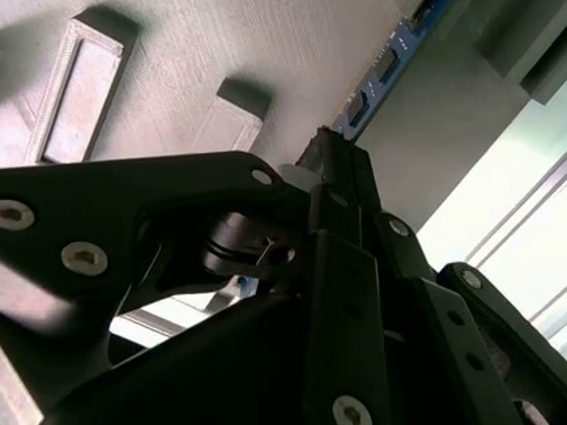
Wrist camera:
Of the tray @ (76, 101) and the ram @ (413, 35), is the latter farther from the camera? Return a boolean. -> False
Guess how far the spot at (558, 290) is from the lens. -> 0.215 m from the camera.
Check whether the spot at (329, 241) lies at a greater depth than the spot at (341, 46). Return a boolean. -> False
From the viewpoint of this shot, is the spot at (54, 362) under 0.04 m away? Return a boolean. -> False
